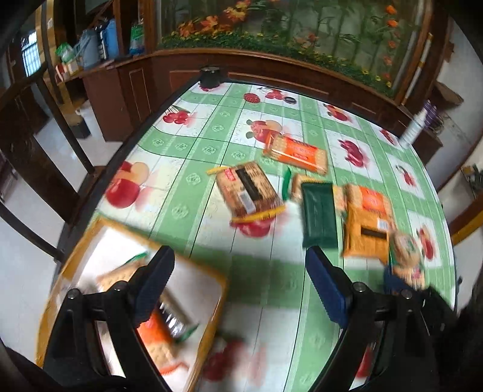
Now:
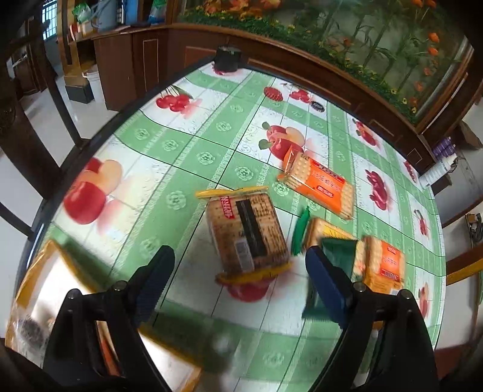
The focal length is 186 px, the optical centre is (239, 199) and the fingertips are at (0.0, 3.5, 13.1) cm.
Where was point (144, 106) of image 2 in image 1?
[155, 123]
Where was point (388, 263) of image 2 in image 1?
[370, 202]
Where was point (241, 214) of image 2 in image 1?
[240, 177]
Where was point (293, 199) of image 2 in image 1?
[278, 166]
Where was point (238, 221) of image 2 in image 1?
[239, 181]
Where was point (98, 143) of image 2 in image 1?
[125, 152]
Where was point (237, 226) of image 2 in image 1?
[239, 184]
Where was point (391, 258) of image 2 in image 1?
[373, 198]
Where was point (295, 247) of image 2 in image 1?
[285, 196]
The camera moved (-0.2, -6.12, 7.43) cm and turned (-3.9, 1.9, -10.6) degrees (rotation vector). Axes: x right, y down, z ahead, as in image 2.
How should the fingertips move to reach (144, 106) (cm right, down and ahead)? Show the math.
Match in image 1: (155, 123)
Lens distortion: too large to triangulate
Estimated depth ≈ 22.6 cm
Right of the camera ≈ -14.1 cm
Down from the camera ≈ -13.7 cm
Offset = (right, down, depth) − fingertips = (-14.1, -13.7, 22.6) − (0.0, 3.5, 13.1) = (-14.1, -17.2, 9.5) cm
Would the fingertips close on that exact spot? no
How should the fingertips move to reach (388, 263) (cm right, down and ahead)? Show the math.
Match in image 1: (370, 202)
Lens distortion: too large to triangulate
Estimated depth ≈ 18.2 cm
Right of the camera ≈ 20.4 cm
Down from the camera ≈ 8.9 cm
Offset = (right, down, depth) − fingertips = (20.4, 8.9, 18.2) − (0.0, 3.5, 13.1) = (20.4, 5.4, 5.1) cm
Would the fingertips close on that exact spot? no
